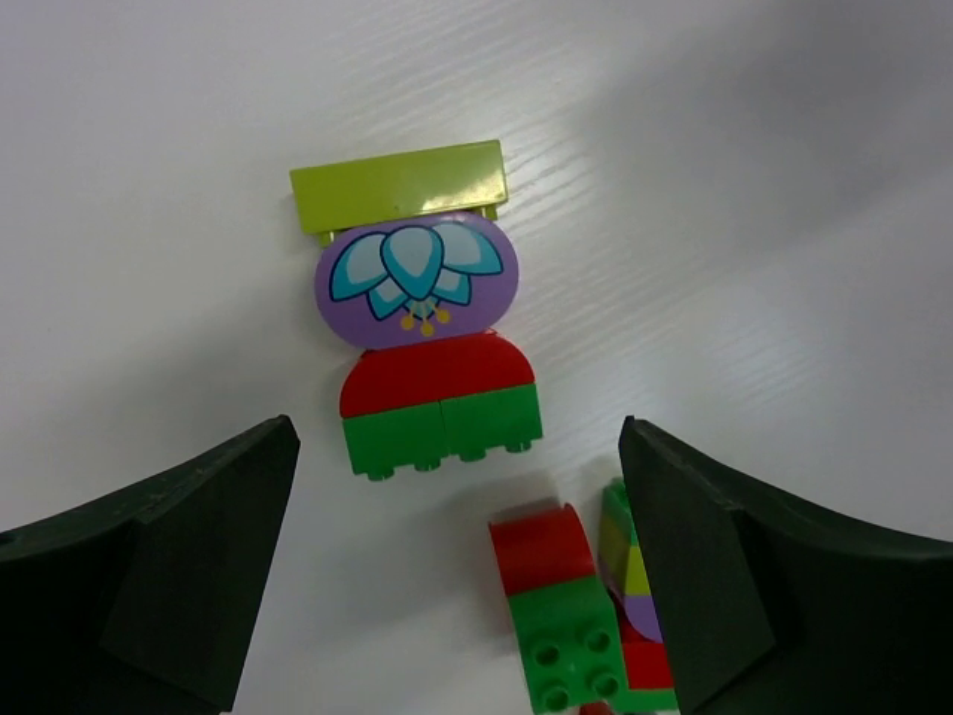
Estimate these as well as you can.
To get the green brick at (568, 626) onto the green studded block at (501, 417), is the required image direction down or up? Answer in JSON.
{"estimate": "up"}
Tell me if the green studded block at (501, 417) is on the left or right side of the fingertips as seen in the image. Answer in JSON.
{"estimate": "right"}
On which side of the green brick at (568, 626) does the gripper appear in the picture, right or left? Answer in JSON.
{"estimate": "left"}
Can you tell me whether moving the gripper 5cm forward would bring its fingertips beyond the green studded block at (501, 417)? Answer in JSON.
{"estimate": true}
